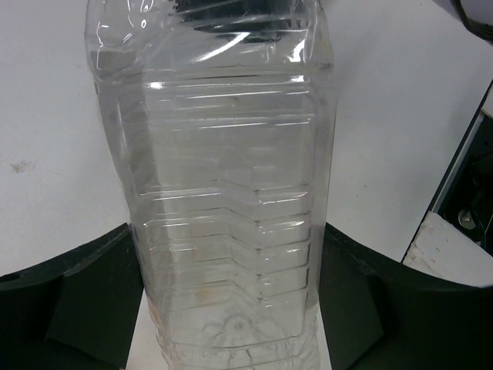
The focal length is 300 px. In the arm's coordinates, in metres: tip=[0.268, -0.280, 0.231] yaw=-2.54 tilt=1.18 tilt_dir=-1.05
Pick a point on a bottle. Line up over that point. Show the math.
Bottle: pixel (209, 192)
Going straight down, the gripper lands at: (201, 255)
Gap right in the image ≈ -0.009 m (as if seen from straight overhead; perspective puts the point's pixel right of the landing spot)
Gap up in the image ≈ 0.022 m
Image right, in the arm's axes = (cos(yaw), sin(yaw)) = (cos(-2.54), sin(-2.54)) = (-0.824, -0.566)
Image up, in the arm's axes = (-sin(yaw), cos(yaw)) = (0.566, -0.824)
Move = gap right · image right + gap up · image up = -0.009 · (-0.824, -0.566) + 0.022 · (0.566, -0.824) = (0.020, -0.013) m
Target = tip + move = (0.268, -0.280) + (0.020, -0.013) = (0.288, -0.293) m
Distance to move = √(0.020² + (-0.013)²) = 0.024 m
Already lined up (within 0.02 m)? 0.024 ≥ 0.02, so no
